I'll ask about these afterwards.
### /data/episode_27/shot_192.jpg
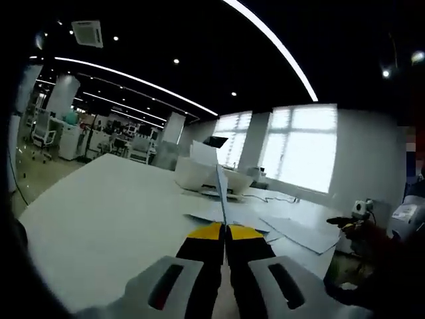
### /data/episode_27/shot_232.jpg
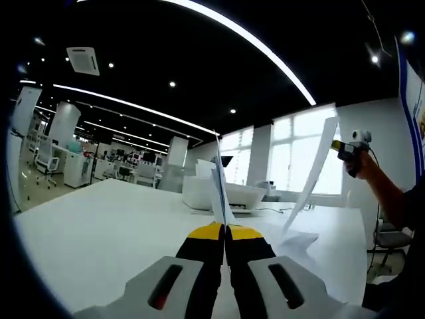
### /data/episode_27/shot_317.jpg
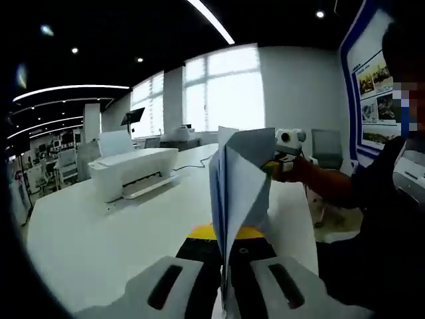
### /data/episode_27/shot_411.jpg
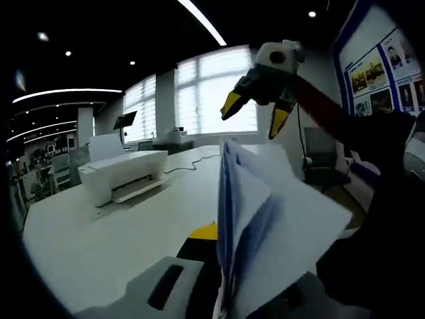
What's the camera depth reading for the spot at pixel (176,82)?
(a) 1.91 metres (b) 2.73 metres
(b) 2.73 metres
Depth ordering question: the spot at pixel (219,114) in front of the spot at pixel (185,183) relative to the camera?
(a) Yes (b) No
(b) No
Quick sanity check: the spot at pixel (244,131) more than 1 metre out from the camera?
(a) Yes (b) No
(a) Yes
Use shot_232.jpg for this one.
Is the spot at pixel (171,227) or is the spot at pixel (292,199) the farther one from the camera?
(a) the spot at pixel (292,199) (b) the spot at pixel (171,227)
(a) the spot at pixel (292,199)
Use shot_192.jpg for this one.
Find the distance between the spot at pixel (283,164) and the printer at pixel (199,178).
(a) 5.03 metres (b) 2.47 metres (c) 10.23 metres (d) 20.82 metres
(b) 2.47 metres
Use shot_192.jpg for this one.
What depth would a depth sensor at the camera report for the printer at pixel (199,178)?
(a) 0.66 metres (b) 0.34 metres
(a) 0.66 metres
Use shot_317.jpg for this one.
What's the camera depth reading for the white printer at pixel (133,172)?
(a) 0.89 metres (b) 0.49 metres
(b) 0.49 metres
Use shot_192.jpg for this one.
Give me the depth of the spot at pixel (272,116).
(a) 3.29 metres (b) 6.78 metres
(a) 3.29 metres
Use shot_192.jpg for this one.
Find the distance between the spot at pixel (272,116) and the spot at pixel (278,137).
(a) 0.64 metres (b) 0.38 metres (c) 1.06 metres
(a) 0.64 metres
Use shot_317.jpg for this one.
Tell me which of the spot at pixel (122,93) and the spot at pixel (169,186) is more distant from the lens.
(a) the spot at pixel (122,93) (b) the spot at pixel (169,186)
(a) the spot at pixel (122,93)
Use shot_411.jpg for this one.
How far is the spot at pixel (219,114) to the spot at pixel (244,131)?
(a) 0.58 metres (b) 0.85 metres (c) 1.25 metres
(a) 0.58 metres
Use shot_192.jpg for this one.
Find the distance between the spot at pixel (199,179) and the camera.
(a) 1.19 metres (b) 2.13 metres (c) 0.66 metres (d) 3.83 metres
(c) 0.66 metres
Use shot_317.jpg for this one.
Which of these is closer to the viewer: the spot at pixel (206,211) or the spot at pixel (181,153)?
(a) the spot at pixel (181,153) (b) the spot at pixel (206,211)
(b) the spot at pixel (206,211)
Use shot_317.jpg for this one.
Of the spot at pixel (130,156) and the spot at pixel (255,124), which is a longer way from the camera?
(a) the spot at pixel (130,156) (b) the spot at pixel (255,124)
(b) the spot at pixel (255,124)
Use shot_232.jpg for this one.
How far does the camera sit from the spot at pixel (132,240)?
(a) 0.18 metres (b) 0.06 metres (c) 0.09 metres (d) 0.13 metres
(a) 0.18 metres
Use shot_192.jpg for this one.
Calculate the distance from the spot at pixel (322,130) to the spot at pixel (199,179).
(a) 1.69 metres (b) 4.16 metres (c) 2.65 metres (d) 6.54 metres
(c) 2.65 metres
